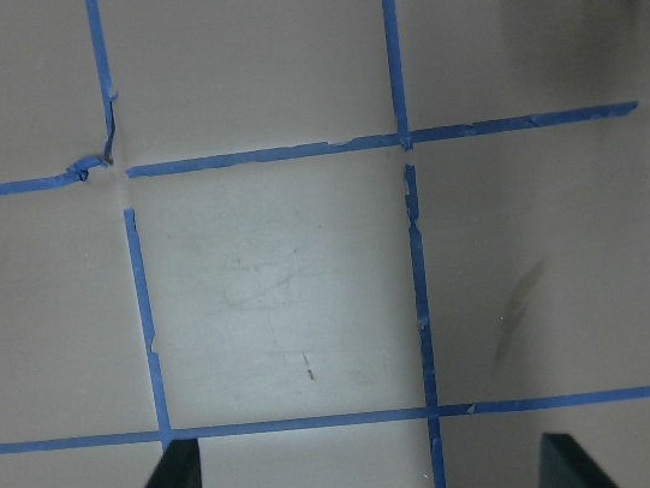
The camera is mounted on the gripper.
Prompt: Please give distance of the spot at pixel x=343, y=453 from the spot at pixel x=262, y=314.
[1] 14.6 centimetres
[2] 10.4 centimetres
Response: 1

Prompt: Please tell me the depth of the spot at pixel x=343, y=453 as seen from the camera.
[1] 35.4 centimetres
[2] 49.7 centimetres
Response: 2

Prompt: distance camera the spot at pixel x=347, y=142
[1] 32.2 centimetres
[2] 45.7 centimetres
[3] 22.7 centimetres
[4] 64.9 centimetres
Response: 2

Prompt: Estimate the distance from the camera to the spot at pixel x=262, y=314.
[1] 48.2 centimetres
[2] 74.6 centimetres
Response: 1

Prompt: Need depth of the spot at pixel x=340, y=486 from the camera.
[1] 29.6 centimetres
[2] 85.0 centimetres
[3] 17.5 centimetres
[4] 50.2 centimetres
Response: 4

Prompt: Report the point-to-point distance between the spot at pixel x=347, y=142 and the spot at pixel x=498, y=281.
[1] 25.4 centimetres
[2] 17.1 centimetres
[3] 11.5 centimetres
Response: 2

